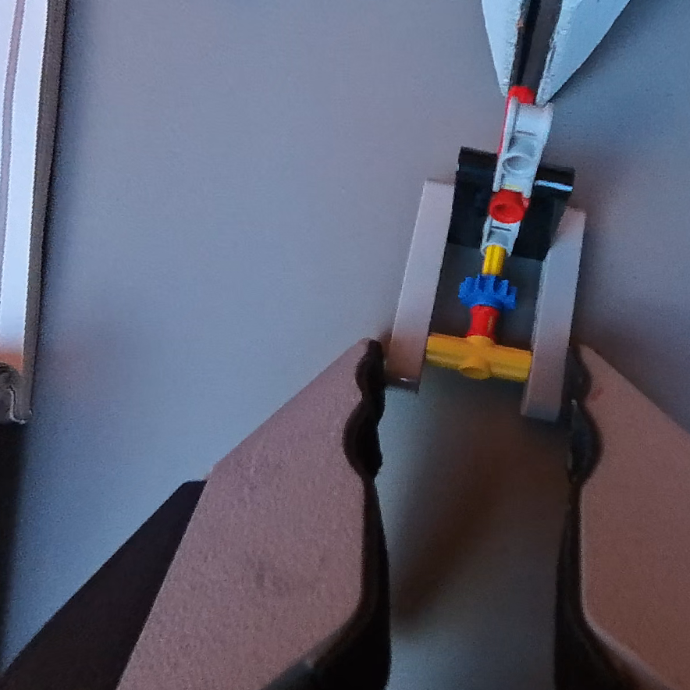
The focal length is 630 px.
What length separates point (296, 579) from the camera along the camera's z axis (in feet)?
0.254

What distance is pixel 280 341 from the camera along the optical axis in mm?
163

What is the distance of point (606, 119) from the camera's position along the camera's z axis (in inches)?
6.55

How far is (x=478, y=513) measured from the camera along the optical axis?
0.139m

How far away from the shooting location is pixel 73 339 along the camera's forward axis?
173mm

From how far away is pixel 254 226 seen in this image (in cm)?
17.5
